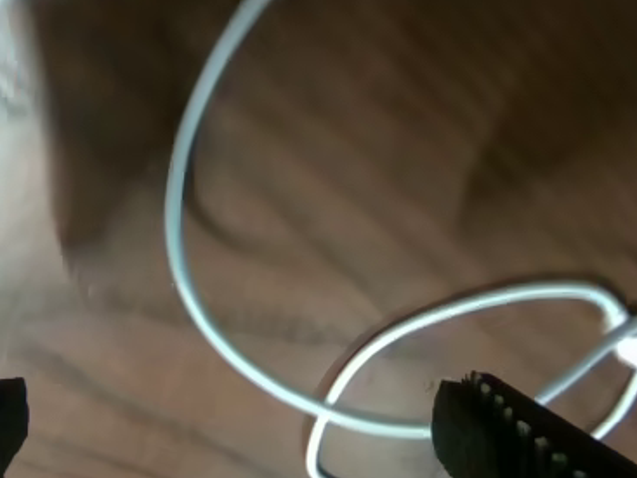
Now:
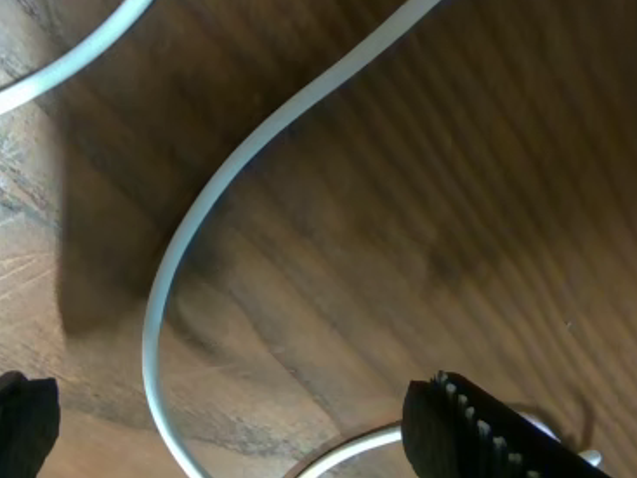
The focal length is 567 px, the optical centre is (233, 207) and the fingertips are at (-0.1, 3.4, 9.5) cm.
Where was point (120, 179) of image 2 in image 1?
[114, 67]
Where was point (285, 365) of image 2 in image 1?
[318, 251]
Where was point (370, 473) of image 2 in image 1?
[419, 354]
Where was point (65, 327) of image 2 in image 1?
[88, 228]
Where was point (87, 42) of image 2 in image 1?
out of view
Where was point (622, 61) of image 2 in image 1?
out of view
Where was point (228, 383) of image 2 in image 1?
[261, 274]
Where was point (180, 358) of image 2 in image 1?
[209, 253]
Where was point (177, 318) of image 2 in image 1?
[200, 210]
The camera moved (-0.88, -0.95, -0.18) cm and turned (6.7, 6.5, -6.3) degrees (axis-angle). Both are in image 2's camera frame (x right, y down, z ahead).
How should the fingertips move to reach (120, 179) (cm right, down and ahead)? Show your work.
Same point in image 1: (114, 67)
Lens distortion: small
With the camera's turn undone = (114, 67) rotated by (-6.7, -6.5, 6.3) degrees = (61, 117)
Parallax in y = 117 - 179 = -62 px
Pixels from centre = 117 - 207 = -90 px
Depth = (focal length × move down - pixels from centre × move ahead) / parallax = (567 × (-0.95) - (-90) × (-0.18)) / (-62) = (-538.65 - 16.2) / (-62) = -554.85 / (-62) = 8.9 cm
Right of the camera = (x - centre x) × depth / focal length = (120 - 233) × 8.9 / 567 = -1.8 cm
Down from the camera = (y - centre y) × depth / focal length = (179 - 207) × 8.9 / 567 = -0.4 cm
From the fingertips = (right, down, depth) - fingertips = (-1.8, -0.4, 8.9) - (-0.1, 3.4, 9.5) = (-1.7, -3.8, -0.6) cm
Is that point where the fingertips would close? no
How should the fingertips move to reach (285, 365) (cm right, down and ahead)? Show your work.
Same point in image 1: (318, 251)
Lens distortion: small
With the camera's turn undone = (318, 251) rotated by (-6.7, -6.5, 6.3) degrees = (245, 323)
Parallax in y = 323 - 365 = -42 px
Pixels from centre = 323 - 207 = 116 px
Depth = (focal length × move down - pixels from centre × move ahead) / parallax = (567 × (-0.95) - 116 × (-0.18)) / (-42) = (-538.65 - (-20.88)) / (-42) = -517.77 / (-42) = 12.3 cm
Right of the camera = (x - centre x) × depth / focal length = (285 - 233) × 12.3 / 567 = 1.1 cm
Down from the camera = (y - centre y) × depth / focal length = (365 - 207) × 12.3 / 567 = 3.4 cm
From the fingertips = (right, down, depth) - fingertips = (1.1, 3.4, 12.3) - (-0.1, 3.4, 9.5) = (1.2, 0.0, 2.8) cm
Is that point where the fingertips would close? no
